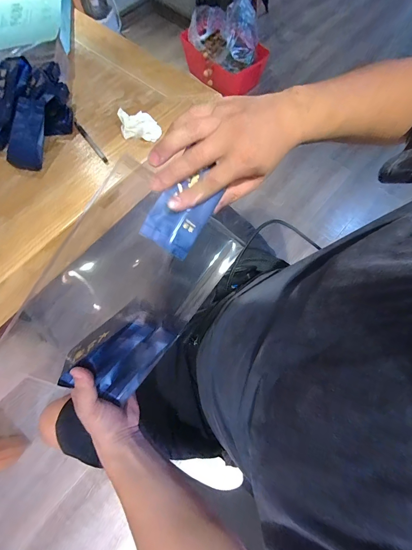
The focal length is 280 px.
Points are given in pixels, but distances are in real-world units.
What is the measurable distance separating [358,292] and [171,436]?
0.443m

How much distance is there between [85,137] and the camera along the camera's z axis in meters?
0.638

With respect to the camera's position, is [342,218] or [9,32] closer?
[9,32]

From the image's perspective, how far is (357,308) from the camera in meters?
0.218

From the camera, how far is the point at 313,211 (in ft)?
4.700

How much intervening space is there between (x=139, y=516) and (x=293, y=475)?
229 mm

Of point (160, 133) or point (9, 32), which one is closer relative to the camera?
point (160, 133)

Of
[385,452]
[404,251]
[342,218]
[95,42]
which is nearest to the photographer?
[385,452]

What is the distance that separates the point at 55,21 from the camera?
0.733 metres

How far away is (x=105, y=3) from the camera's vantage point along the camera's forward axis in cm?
182.8

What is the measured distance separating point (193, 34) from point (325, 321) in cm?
208.0

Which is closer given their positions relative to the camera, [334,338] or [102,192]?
[334,338]

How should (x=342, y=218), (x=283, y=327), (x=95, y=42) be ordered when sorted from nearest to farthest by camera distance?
(x=283, y=327), (x=95, y=42), (x=342, y=218)

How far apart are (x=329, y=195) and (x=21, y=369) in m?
1.575

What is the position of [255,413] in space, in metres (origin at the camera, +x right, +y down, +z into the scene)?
(0.052, 0.143, 0.275)

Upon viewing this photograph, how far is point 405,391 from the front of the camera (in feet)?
0.496

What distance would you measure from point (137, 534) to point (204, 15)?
2.509m

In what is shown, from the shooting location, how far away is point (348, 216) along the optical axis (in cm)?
141.8

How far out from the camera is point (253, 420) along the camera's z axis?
0.272 meters

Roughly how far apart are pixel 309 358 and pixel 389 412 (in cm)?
8.7

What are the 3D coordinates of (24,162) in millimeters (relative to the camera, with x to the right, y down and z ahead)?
(-360, -222, 599)

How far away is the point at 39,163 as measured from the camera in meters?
0.607

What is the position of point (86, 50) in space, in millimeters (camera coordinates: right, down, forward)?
(-300, -571, 768)
